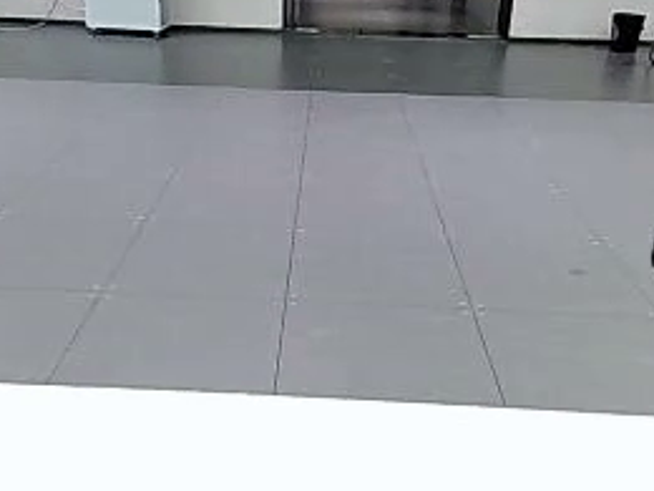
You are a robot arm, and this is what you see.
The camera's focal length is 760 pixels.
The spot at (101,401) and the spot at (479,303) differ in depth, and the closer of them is the spot at (101,401).
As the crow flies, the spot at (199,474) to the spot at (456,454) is 128 millimetres.
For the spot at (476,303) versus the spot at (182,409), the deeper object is the spot at (476,303).
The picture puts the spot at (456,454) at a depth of 386 millimetres.
